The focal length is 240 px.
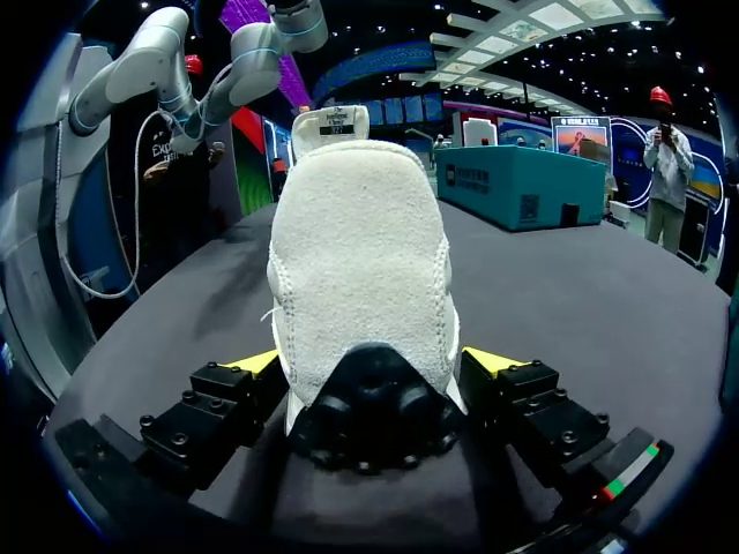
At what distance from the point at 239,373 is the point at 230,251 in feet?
1.305

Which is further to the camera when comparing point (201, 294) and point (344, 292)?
point (201, 294)

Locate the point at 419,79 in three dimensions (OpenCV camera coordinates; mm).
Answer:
(1348, -5630, 5734)

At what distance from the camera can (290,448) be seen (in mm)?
92

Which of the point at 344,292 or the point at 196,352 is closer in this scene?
the point at 344,292

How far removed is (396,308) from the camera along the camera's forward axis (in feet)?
0.220

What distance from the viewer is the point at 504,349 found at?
14.4cm

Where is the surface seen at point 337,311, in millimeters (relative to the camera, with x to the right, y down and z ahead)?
(-10, 13, 67)

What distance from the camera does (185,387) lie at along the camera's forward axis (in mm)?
120

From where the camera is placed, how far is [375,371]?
0.190ft

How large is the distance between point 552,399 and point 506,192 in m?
0.374

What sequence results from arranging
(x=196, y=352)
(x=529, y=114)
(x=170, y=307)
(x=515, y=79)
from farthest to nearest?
(x=529, y=114) > (x=515, y=79) > (x=170, y=307) > (x=196, y=352)

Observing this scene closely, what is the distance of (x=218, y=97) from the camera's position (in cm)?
33.5

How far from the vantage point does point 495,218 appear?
39.5 centimetres

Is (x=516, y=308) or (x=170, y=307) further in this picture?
(x=170, y=307)

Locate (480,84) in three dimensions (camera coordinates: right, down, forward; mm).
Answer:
(3398, -5805, 5728)

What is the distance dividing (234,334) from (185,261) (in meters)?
0.329

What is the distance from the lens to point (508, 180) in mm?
335

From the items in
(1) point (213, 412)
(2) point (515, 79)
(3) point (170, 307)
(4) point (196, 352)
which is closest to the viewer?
(1) point (213, 412)

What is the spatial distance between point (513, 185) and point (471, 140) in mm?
7494

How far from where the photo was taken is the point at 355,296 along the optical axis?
0.219 feet

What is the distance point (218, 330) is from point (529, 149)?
465 mm

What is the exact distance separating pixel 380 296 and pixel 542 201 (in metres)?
0.406
